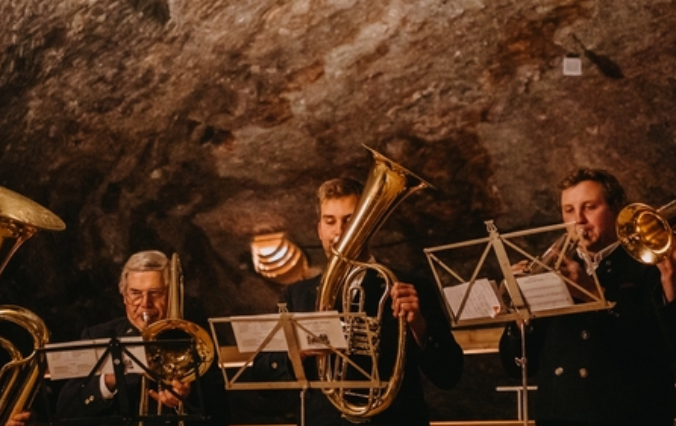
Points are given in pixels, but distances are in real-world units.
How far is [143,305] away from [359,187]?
1.16m

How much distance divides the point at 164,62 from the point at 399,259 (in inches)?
93.2

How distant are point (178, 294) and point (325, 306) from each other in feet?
2.24

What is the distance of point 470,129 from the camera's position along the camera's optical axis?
7066 mm

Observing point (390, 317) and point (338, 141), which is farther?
point (338, 141)

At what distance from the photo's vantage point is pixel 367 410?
3964 mm

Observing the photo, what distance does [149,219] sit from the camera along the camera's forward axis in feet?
26.1

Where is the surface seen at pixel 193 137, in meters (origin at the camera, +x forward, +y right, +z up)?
(7.48, -1.11, 0.58)

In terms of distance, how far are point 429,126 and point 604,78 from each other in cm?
126

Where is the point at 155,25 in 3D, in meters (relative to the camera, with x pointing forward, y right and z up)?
(6.36, -1.20, 1.23)

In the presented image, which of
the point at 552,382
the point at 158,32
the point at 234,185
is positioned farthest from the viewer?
the point at 234,185

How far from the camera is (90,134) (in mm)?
7229

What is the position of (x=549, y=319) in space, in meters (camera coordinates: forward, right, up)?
(4.13, 0.88, -0.44)

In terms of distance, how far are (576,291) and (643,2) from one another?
9.82ft

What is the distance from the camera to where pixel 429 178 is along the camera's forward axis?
735 centimetres

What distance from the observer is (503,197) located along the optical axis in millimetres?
7196

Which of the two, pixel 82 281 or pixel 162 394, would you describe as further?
pixel 82 281

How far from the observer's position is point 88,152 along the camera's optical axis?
7.42 metres

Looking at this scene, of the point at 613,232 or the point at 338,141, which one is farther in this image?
the point at 338,141

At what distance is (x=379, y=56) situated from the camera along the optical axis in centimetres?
684

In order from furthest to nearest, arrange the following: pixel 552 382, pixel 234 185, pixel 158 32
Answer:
1. pixel 234 185
2. pixel 158 32
3. pixel 552 382

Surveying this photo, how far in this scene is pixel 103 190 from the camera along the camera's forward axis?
7753 mm

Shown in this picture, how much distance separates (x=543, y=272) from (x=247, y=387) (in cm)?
127
